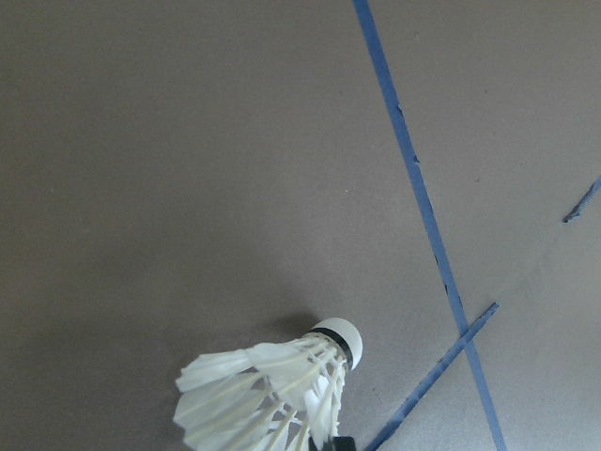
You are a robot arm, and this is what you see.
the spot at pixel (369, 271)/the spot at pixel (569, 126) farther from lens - the spot at pixel (569, 126)
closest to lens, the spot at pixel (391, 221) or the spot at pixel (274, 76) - the spot at pixel (274, 76)
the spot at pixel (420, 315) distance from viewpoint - 27.7 cm
